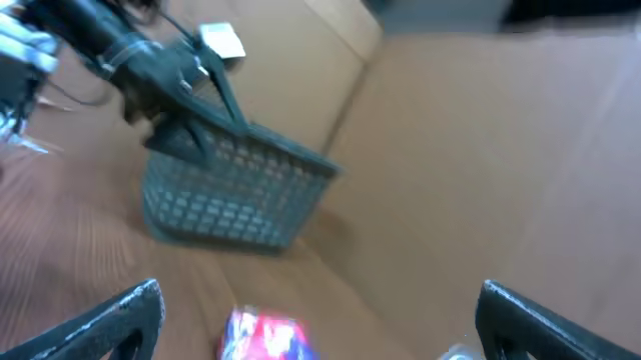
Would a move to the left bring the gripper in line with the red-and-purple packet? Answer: yes
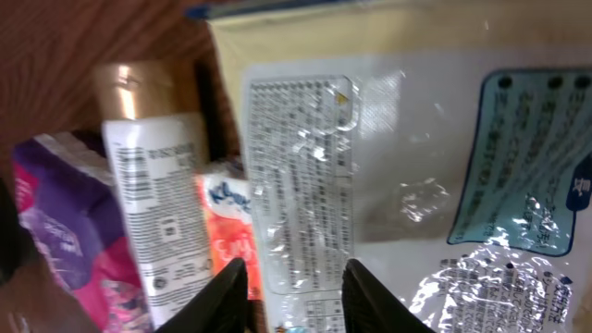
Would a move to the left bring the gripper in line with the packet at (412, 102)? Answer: no
